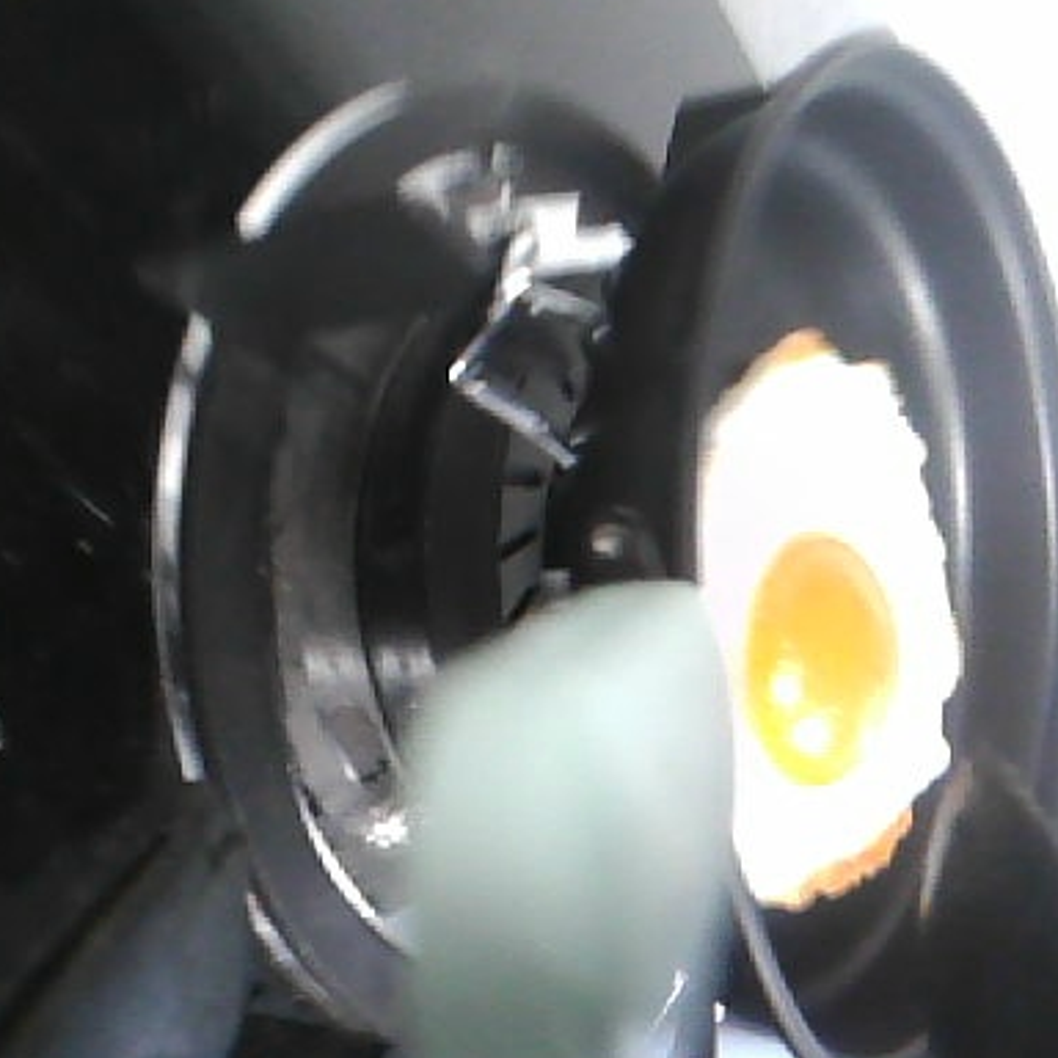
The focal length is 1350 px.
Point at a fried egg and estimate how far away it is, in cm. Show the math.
Pixel: (822, 555)
Edges: (791, 336), (864, 876)
Size in the image = √((864 − 791)² + (876 − 336)²) = 545 px
True size ≈ 9.5 cm
Distance from the camera = focal length × true size ÷ size in the image = 1350 × 9.5 ÷ 545 = 23.5 cm
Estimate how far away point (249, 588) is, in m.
0.195
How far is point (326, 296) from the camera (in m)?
0.175
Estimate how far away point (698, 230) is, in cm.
17.2
